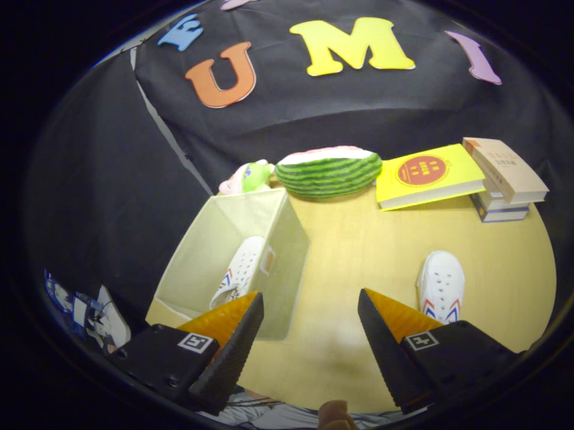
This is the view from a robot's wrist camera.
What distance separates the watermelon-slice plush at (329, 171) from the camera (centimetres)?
It's 43.2 cm away.

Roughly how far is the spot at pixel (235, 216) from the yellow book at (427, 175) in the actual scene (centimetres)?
Around 45.1 cm, point to point.

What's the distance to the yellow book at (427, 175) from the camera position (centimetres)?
I'd say 34.6 cm.

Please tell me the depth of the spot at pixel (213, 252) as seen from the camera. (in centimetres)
It's roughly 38.3 cm from the lens.

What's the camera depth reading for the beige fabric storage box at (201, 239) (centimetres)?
About 36.1 cm from the camera.

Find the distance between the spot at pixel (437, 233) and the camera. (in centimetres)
About 31.7 cm.

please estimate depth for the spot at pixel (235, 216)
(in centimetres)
Roughly 41.3 cm from the viewpoint.

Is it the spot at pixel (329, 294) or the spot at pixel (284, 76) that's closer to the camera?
The spot at pixel (329, 294), it seems.

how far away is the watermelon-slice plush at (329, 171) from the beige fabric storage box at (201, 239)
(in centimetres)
Somewhere around 33.0 cm.

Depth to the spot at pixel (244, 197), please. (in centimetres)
The camera is 35.7 cm from the spot at pixel (244, 197).

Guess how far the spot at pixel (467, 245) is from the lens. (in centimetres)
26.1 cm.

